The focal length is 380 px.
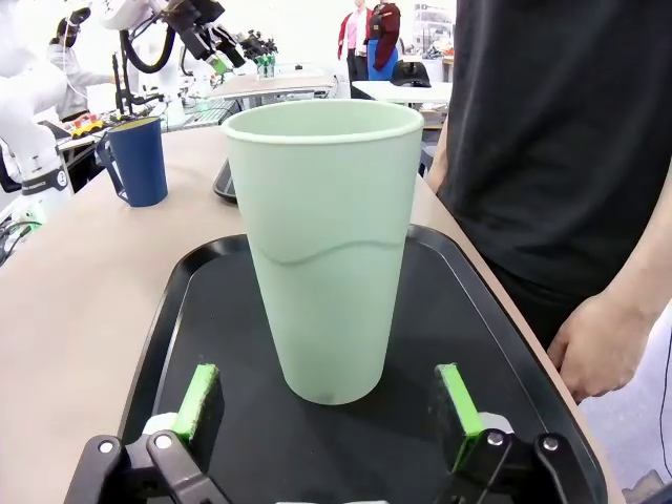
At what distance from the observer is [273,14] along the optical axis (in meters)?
3.682

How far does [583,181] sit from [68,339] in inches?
18.43

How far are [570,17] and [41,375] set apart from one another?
20.78 inches

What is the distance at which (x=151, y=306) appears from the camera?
0.314 meters

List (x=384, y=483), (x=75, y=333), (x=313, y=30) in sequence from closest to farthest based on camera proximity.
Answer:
1. (x=384, y=483)
2. (x=75, y=333)
3. (x=313, y=30)

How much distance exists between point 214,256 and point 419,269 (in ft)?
0.657

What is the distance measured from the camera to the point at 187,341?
273 mm

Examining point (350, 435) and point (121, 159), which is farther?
point (121, 159)

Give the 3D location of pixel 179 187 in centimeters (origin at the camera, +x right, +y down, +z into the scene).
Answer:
(-24.8, -11.6, 55.3)

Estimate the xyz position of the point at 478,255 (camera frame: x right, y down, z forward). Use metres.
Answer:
(0.144, -0.006, 0.372)

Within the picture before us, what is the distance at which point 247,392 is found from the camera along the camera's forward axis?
23.5 cm

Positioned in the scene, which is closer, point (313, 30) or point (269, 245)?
point (269, 245)

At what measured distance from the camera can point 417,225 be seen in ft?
1.279

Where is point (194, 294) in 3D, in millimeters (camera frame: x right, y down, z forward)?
(-127, 29, 322)

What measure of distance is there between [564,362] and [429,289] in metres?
0.133

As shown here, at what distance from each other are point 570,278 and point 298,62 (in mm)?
4499

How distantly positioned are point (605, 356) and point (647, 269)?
0.243 ft

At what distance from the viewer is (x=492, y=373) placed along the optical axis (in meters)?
0.238

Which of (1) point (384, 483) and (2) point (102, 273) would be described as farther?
(2) point (102, 273)

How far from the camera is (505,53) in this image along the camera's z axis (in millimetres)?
284

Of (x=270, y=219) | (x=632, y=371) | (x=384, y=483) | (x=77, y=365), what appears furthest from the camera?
(x=77, y=365)

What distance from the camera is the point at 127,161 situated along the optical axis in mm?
446

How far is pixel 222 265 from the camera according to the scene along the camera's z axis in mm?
359
